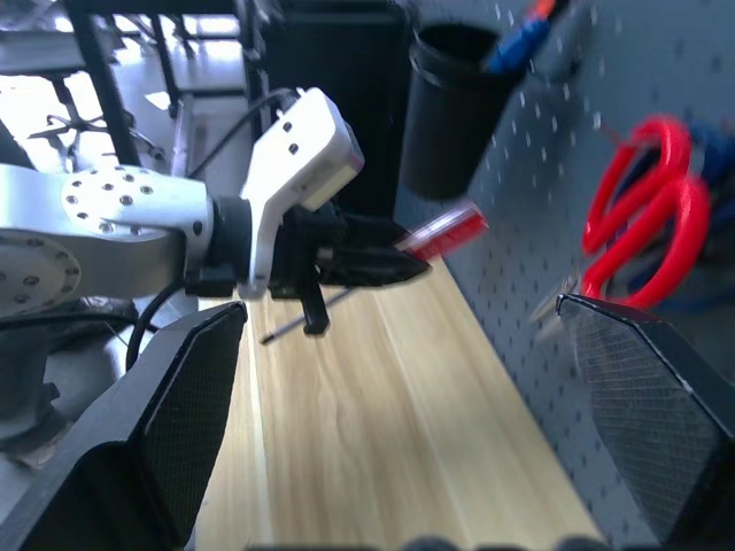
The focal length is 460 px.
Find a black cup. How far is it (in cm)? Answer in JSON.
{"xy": [457, 102], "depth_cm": 29.7}
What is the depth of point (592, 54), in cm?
28.4
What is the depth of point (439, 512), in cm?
33.5
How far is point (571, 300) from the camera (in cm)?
10.2
